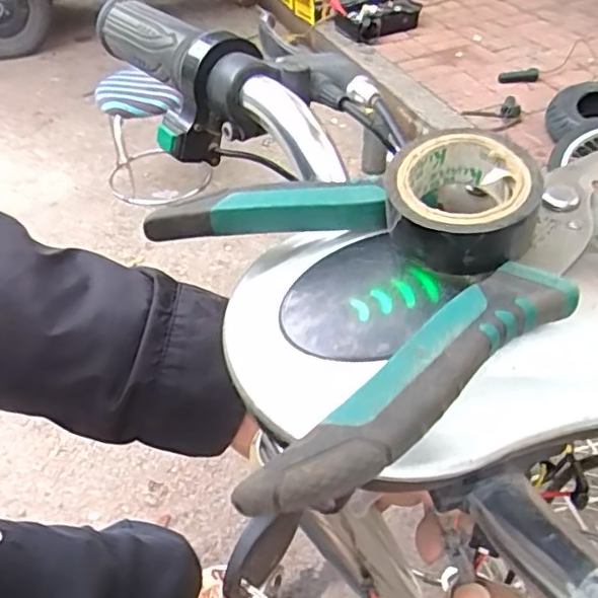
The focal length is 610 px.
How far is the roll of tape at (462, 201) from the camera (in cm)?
18.4
